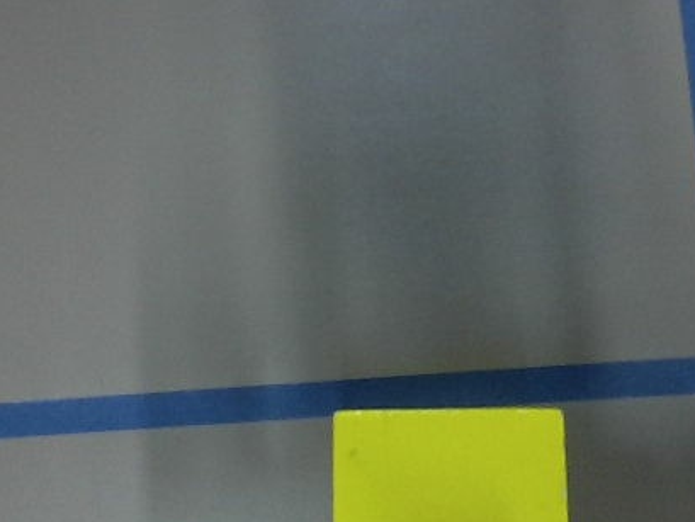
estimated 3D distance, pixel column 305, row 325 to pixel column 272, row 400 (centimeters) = 2.3
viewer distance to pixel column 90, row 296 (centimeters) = 23.2
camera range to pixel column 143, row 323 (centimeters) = 22.9
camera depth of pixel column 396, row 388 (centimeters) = 21.9
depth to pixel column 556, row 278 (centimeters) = 22.0
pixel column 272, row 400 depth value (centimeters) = 22.1
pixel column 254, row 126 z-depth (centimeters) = 23.8
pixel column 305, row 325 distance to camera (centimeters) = 22.5
